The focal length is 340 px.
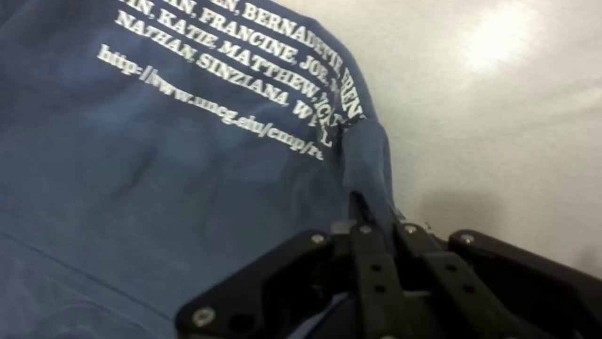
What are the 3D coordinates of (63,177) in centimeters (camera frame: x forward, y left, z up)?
(25.9, 17.9, -0.6)

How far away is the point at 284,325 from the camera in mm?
106

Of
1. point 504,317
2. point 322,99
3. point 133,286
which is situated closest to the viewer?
point 504,317

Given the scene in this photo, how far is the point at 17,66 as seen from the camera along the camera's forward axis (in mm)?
255

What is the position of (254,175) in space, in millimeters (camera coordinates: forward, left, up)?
(243, 34, -4)

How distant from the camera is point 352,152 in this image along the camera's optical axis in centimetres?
17.3

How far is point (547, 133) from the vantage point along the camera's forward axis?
24.5 cm

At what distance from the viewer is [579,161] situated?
0.25 meters

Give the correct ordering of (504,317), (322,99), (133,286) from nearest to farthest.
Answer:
(504,317)
(322,99)
(133,286)

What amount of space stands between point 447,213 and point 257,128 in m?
0.15

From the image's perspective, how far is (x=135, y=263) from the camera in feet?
0.85

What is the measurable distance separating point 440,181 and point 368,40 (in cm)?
11.6

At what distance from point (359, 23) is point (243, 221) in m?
0.16

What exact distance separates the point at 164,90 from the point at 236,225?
109mm

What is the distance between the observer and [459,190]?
257mm

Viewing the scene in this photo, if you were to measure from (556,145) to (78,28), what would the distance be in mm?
354

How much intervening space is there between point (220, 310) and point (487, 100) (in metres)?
0.24

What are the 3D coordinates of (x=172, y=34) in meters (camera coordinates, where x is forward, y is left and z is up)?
(0.245, 0.092, 0.096)

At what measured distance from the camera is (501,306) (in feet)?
0.26

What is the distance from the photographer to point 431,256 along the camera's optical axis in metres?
0.10

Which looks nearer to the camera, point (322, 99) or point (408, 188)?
point (322, 99)

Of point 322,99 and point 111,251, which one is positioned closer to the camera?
point 322,99

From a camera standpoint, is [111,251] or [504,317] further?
[111,251]
